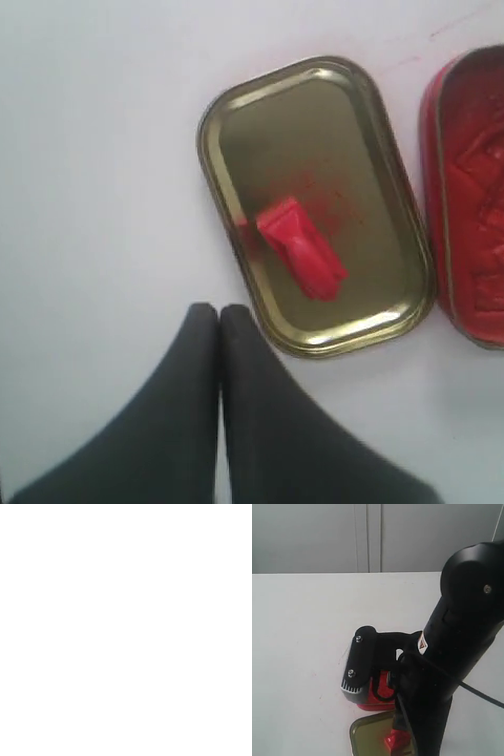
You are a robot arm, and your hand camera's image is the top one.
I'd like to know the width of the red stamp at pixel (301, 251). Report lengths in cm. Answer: 2.4
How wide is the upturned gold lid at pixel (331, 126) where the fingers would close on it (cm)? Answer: 9.0
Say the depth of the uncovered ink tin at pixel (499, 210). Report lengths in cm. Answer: 24.7
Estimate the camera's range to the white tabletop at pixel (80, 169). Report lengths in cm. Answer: 26.3
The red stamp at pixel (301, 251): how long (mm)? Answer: 54
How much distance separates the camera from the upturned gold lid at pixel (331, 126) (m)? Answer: 0.252
